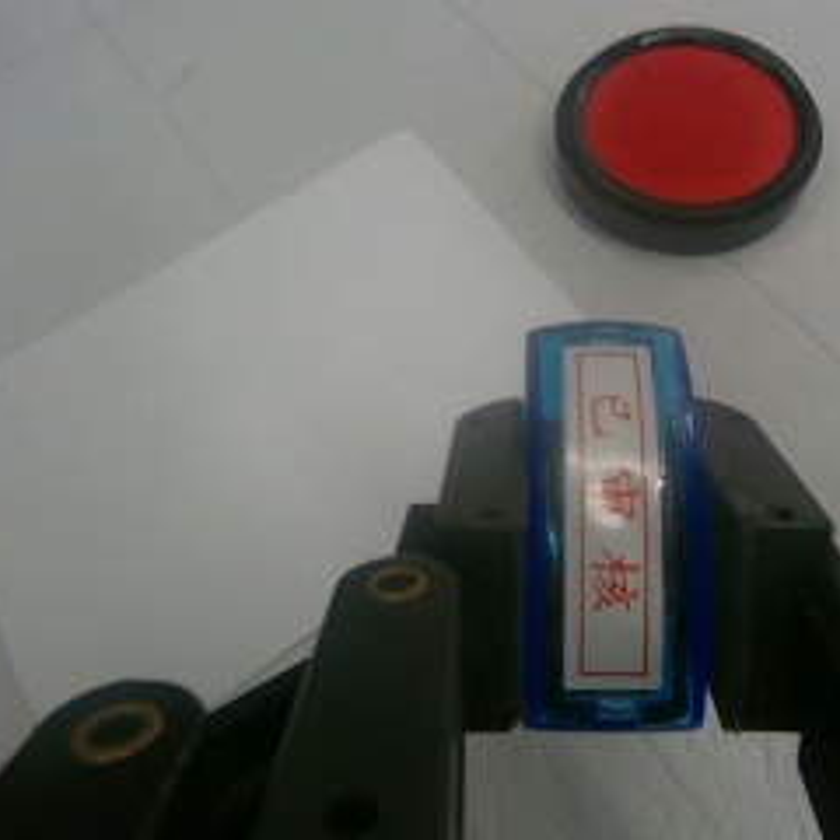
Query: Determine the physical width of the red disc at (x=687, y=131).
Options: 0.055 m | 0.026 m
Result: 0.055 m
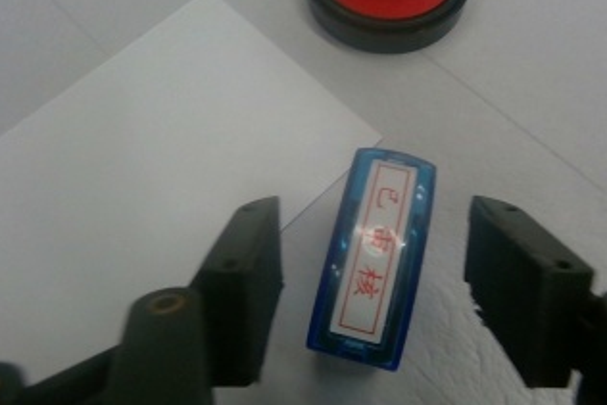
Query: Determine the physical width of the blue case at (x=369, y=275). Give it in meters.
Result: 0.019 m
